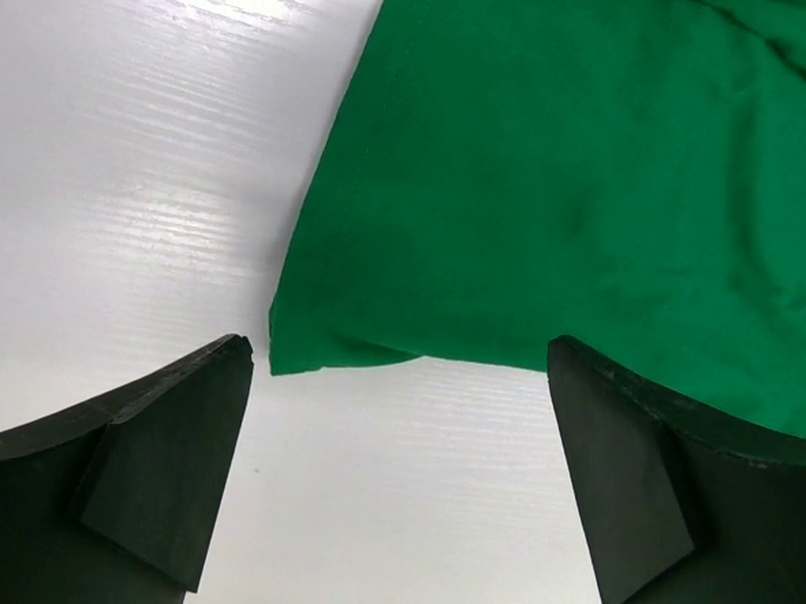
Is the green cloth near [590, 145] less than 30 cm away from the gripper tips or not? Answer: Yes
